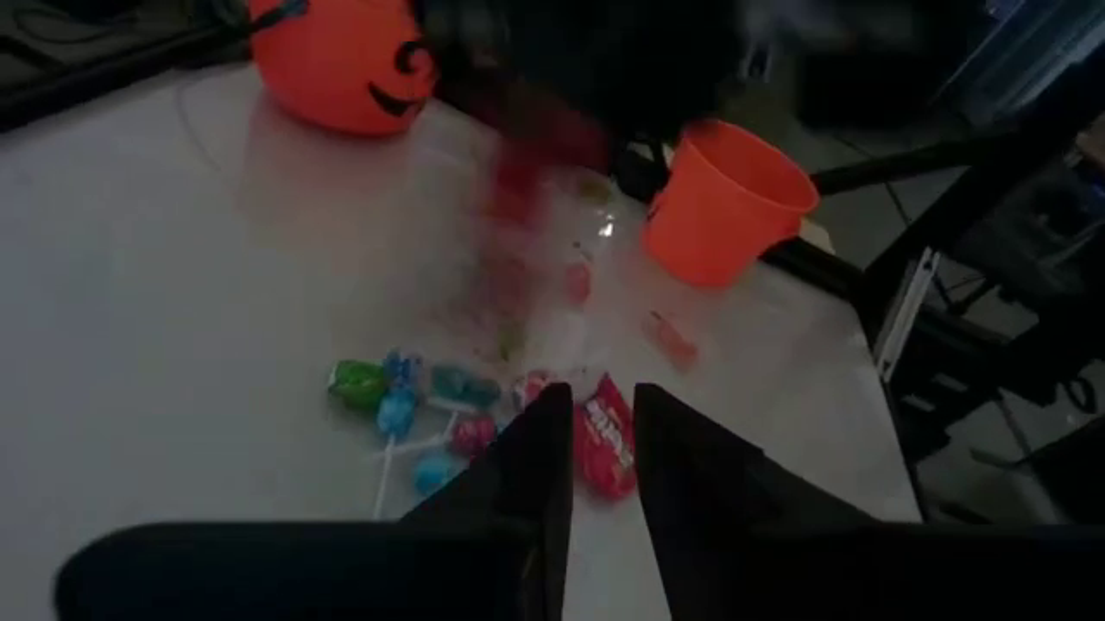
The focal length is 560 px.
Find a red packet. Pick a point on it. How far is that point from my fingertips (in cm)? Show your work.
Where the fingertips would meet: pixel (608, 413), depth ~ 11.0 cm
Red packet: pixel (605, 447), depth ~ 35.9 cm
Forward = object depth - fingertip depth = 35.9 - 11.0 = 24.9 cm
Right of the fingertips ~ 2.1 cm
Down from the fingertips ~ 6.6 cm
Total distance = sqrt(forward**2 + right**2 + down**2) = sqrt(24.9**2 + 2.1**2 + 6.6**2) = 25.8 cm
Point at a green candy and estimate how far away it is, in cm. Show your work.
Pixel: (358, 378)
Opposite edges: (330, 375), (384, 393)
Apparent size = sqrt((384 - 330)**2 + (393 - 375)**2) = 57 px
Actual size ~ 3.1 cm
Depth = focal length * actual size / apparent size = 560 * 3.1 / 57 = 30.5 cm
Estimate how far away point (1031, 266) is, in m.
1.791
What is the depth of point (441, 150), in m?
0.545
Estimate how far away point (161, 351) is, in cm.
30.3
